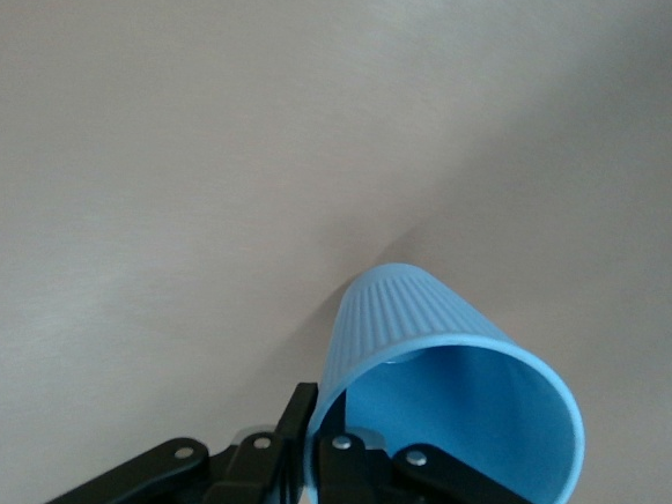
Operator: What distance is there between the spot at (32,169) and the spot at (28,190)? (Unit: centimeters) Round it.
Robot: approx. 1 cm
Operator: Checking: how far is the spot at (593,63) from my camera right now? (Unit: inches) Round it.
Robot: approx. 9 in
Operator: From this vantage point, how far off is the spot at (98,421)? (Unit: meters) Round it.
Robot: approx. 0.26 m
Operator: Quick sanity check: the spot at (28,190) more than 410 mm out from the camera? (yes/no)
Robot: no
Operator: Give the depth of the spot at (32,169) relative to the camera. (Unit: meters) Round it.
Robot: approx. 0.24 m
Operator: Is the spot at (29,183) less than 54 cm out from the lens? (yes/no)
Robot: yes
